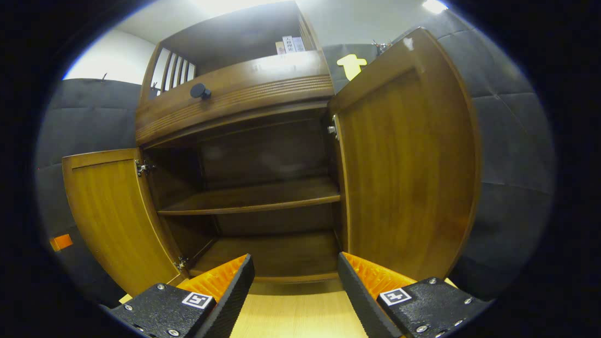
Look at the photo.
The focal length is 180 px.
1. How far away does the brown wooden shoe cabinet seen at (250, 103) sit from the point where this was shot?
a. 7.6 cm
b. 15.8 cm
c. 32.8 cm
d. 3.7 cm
c.
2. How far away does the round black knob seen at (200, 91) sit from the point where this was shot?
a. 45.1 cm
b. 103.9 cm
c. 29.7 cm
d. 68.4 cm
c.
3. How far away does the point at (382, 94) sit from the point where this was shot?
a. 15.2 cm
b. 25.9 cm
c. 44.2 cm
a.
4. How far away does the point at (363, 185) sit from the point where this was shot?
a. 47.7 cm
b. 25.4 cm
b.
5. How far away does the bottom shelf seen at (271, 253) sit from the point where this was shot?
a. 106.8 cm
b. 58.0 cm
b.
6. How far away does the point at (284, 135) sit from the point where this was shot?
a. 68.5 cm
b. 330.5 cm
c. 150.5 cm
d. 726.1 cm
a.
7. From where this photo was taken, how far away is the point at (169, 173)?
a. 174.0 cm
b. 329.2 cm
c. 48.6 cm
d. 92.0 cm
c.
